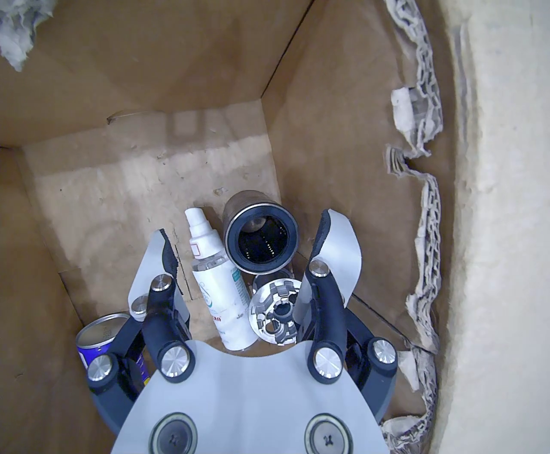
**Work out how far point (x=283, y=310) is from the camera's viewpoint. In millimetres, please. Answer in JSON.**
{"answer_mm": 168}

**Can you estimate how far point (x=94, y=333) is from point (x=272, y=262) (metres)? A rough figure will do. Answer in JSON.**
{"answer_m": 0.17}

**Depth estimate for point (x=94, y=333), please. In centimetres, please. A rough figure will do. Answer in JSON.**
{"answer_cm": 18}

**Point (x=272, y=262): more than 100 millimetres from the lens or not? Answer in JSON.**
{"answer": true}

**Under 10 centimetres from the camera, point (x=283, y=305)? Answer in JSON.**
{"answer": false}

